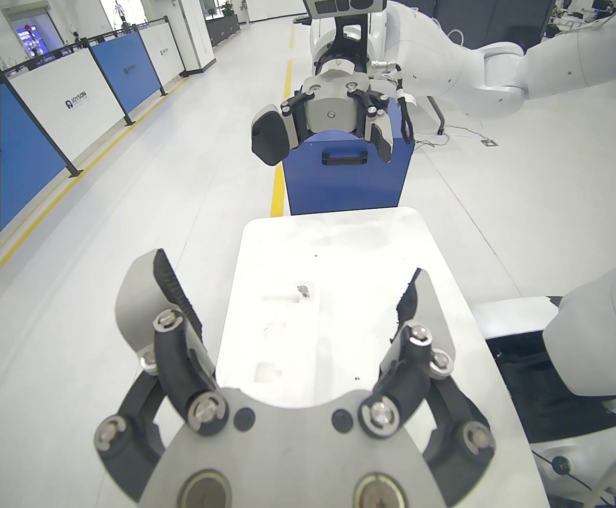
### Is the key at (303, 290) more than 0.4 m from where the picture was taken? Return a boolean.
True

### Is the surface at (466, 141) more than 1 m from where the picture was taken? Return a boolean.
True

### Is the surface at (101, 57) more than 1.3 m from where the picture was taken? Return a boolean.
True

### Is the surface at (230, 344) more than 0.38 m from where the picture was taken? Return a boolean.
True

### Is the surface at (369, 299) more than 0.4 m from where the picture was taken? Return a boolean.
True

